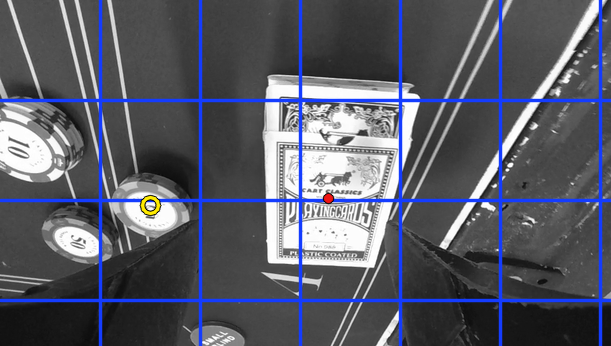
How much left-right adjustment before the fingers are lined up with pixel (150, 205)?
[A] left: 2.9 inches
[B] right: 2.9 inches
[A]
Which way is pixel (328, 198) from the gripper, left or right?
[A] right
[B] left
[A]
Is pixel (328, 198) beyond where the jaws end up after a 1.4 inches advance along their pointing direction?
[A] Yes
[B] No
[B]
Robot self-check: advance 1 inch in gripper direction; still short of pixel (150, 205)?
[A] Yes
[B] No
[B]
